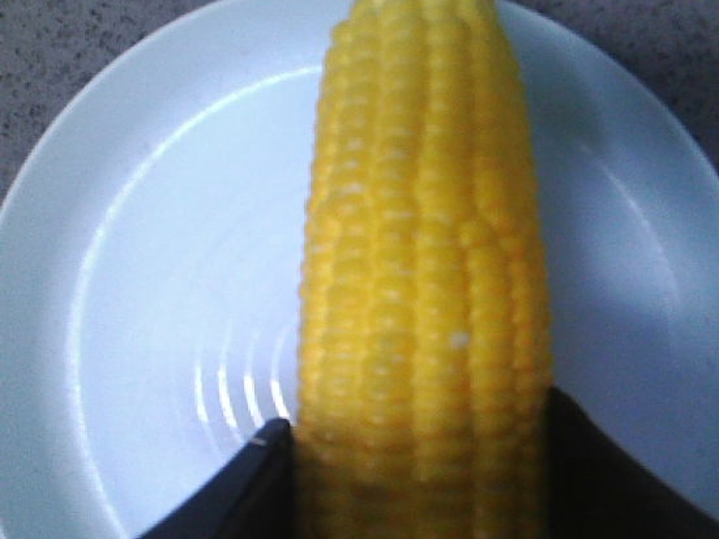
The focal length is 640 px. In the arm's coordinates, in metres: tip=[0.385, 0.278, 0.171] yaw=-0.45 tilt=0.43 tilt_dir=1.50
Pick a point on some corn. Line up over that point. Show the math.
Corn: pixel (424, 359)
Where the gripper would land: (430, 462)
Gap right in the picture ~ 0.003 m
Gap up in the picture ~ 0.019 m
Picture right, in the arm's axes = (cos(yaw), sin(yaw)) = (cos(-0.45), sin(-0.45)) = (0.900, -0.435)
Picture up, in the arm's axes = (-sin(yaw), cos(yaw)) = (0.435, 0.900)
Move = gap right * picture right + gap up * picture up = 0.003 * (0.900, -0.435) + 0.019 * (0.435, 0.900) = (0.011, 0.016) m
New position = tip + move = (0.385, 0.278) + (0.011, 0.016) = (0.396, 0.294) m
Length of the move = sqrt(0.011**2 + 0.016**2) = 0.019 m
Lined up already (within 0.02 m)? 0.019 < 0.02, so yes
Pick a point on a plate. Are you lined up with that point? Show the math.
Plate: pixel (152, 222)
Where the gripper would land: (430, 462)
Gap right in the picture ~ -0.077 m
Gap up in the picture ~ 0.052 m
Picture right, in the arm's axes = (cos(yaw), sin(yaw)) = (cos(-0.45), sin(-0.45)) = (0.900, -0.435)
Picture up, in the arm's axes = (-sin(yaw), cos(yaw)) = (0.435, 0.900)
Move = gap right * picture right + gap up * picture up = -0.077 * (0.900, -0.435) + 0.052 * (0.435, 0.900) = (-0.047, 0.080) m
New position = tip + move = (0.385, 0.278) + (-0.047, 0.080) = (0.338, 0.358) m
Length of the move = sqrt((-0.047)**2 + 0.080**2) = 0.093 m
Lined up (within 0.02 m)? 0.093 >= 0.02, so no
